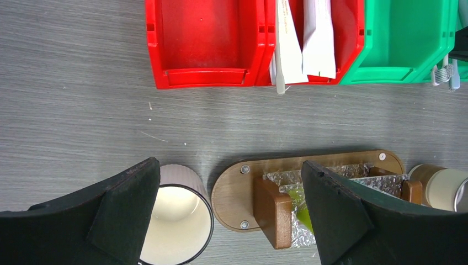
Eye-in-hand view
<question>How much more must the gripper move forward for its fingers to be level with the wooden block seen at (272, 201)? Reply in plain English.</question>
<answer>About 2.7 cm.</answer>
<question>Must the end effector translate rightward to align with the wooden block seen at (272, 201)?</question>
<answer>Yes.</answer>
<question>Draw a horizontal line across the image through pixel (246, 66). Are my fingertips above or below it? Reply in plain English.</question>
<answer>In the image, the fingertips are below pixel (246, 66).</answer>
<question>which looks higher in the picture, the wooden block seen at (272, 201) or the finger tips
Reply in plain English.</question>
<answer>The finger tips are higher in the picture.</answer>
